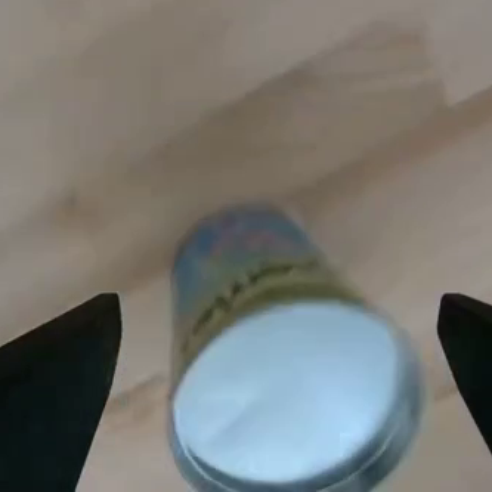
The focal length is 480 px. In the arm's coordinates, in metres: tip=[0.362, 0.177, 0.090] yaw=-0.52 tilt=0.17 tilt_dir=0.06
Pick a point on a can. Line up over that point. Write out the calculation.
Can: pixel (299, 393)
Going straight down, the gripper lands at: (266, 268)
Error right in the picture: about 0.006 m
Error up in the picture: about -0.031 m
Picture right, in the arm's axes = (cos(yaw), sin(yaw)) = (cos(-0.52), sin(-0.52)) = (0.868, -0.497)
Picture up, in the arm's axes = (-sin(yaw), cos(yaw)) = (0.497, 0.868)
Move = error right * picture right + error up * picture up = 0.006 * (0.868, -0.497) + (-0.031) * (0.497, 0.868) = (-0.010, -0.030) m
New position = tip + move = (0.362, 0.177) + (-0.010, -0.030) = (0.352, 0.147) m
Length of the move = sqrt((-0.010)^2 + (-0.030)^2) = 0.032 m
Lined up to begin with (within 0.02 m)? 0.032 >= 0.02, so no
